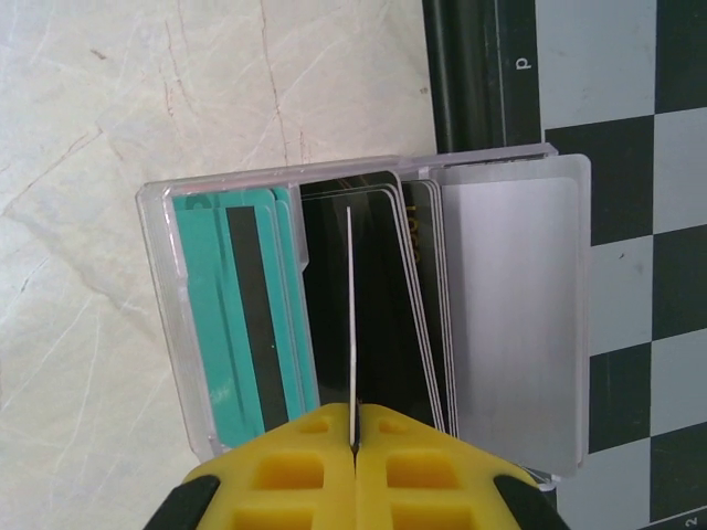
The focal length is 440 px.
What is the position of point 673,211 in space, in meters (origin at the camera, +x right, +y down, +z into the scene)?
(0.111, -0.019, 0.147)

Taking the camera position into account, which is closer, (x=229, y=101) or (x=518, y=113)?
(x=518, y=113)

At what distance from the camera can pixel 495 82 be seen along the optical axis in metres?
0.13

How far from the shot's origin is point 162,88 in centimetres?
14.6

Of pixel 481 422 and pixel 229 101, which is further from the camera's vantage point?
pixel 229 101

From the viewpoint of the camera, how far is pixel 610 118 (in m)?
0.14

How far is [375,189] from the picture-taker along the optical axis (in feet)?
0.35

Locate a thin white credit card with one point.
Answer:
[350, 320]

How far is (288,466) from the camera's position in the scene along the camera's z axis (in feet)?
0.23

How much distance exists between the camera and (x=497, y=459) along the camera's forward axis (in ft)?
0.22

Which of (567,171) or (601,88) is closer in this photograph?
(567,171)

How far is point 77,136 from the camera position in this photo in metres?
0.14

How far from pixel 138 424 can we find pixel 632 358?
186 mm

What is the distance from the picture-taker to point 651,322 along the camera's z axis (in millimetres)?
154

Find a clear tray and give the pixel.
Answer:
(519, 332)

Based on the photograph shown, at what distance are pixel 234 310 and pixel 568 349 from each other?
91mm

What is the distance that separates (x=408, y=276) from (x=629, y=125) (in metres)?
0.09

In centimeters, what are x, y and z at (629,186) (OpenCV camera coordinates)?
(9.3, -2.7, 14.2)

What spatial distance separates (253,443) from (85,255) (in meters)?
0.11
